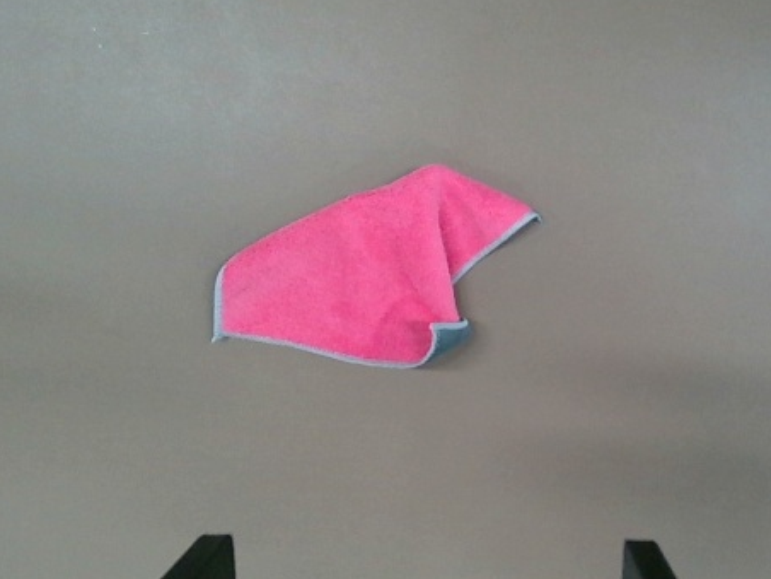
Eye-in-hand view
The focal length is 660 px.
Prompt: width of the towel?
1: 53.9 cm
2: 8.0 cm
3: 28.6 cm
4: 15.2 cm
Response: 4

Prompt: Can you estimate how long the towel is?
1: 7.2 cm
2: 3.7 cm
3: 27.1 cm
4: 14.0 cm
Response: 3

